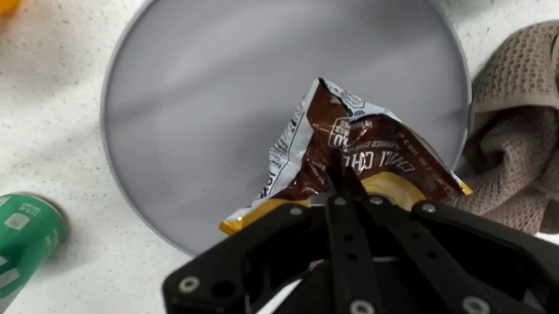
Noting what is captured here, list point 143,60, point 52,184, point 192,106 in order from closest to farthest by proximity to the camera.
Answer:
point 143,60 → point 192,106 → point 52,184

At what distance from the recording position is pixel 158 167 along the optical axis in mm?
245

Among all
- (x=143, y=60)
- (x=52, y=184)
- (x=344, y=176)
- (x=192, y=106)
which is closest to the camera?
(x=344, y=176)

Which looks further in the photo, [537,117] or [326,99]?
[537,117]

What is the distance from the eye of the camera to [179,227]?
0.884 ft

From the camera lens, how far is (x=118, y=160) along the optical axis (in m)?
0.231

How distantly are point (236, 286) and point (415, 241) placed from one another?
5.3cm

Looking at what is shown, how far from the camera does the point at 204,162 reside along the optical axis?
0.817ft

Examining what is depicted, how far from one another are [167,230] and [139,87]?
121 mm

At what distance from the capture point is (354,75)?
22.5 centimetres

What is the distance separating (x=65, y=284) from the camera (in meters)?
0.302

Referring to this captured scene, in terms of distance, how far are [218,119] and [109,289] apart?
21.3cm

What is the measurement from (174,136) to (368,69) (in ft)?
0.486

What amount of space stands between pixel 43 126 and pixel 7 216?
0.067m

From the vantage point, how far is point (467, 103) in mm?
230

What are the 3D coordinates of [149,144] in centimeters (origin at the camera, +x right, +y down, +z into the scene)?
(-9.8, -0.7, 23.5)

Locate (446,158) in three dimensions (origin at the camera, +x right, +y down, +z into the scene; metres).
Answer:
(0.132, 0.005, 0.257)

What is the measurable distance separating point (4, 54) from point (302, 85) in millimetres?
193

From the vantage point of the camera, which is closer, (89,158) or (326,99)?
(326,99)

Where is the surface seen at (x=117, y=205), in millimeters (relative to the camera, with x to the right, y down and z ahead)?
(-137, 44, 265)

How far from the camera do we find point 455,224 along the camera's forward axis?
109 millimetres

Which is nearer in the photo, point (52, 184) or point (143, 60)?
point (143, 60)

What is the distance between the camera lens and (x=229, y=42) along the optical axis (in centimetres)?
20.8
